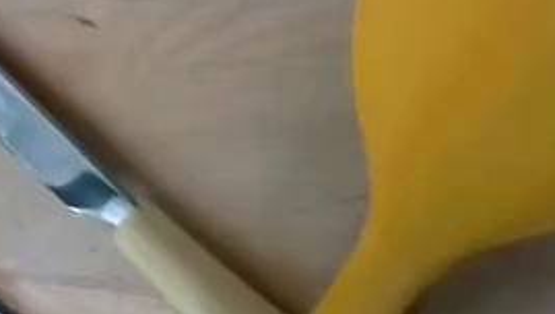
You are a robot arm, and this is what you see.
[INFO] the yellow spatula located at (527,124) depth: 7.0 centimetres
[INFO] depth at the point at (553,246): 9.1 centimetres
[INFO] the point at (523,13) distance to camera: 6.5 centimetres
[INFO] depth offset the point at (300,131) relative to the point at (477,83): 2.9 centimetres
[INFO] depth of the point at (547,137): 7.0 centimetres
[INFO] depth reading for the point at (417,176): 7.8 centimetres
